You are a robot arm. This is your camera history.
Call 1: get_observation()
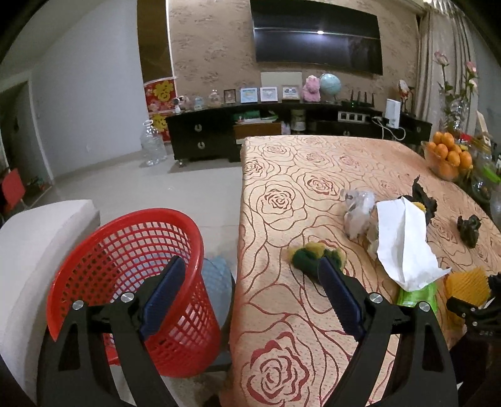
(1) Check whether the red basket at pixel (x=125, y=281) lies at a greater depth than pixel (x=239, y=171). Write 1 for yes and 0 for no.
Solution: 0
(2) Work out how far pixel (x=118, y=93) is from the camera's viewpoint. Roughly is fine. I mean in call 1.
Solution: 5 feet
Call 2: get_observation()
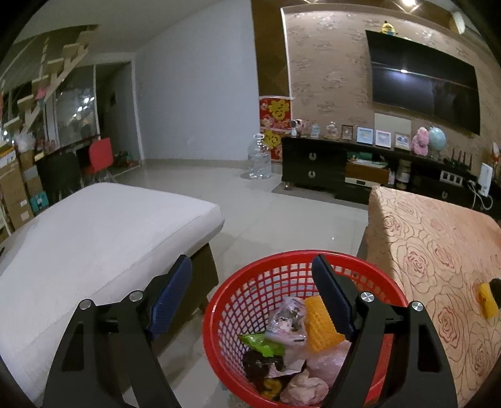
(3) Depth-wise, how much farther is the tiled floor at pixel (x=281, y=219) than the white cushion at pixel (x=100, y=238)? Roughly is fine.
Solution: 3 feet
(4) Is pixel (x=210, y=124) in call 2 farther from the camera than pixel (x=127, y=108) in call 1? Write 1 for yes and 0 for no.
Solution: 1
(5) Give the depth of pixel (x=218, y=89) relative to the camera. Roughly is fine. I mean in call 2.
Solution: 6 feet
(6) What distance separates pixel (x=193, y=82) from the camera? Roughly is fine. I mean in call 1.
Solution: 5 feet
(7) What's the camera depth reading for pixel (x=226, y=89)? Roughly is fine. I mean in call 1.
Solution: 5 feet
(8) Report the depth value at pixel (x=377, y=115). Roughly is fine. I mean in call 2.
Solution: 4 feet
